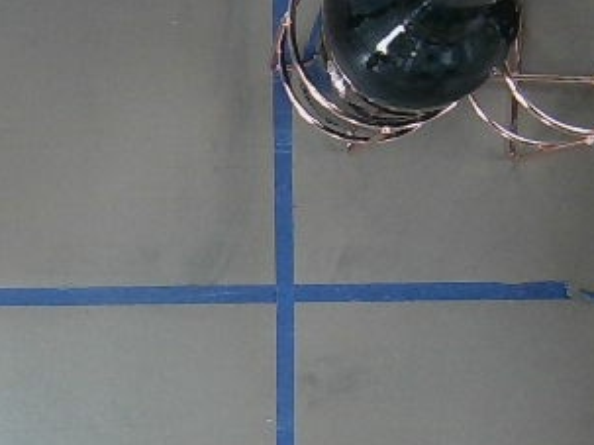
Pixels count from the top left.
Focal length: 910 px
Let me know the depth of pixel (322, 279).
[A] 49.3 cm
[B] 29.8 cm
[A]
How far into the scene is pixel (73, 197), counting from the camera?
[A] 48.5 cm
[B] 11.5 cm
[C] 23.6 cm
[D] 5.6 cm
[A]
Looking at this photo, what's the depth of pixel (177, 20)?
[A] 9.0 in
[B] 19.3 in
[B]
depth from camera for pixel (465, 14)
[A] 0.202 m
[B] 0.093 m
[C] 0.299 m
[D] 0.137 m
[C]
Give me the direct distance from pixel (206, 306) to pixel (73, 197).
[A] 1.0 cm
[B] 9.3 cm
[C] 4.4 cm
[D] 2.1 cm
[B]
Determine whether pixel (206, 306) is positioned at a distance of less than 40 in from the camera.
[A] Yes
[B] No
[A]
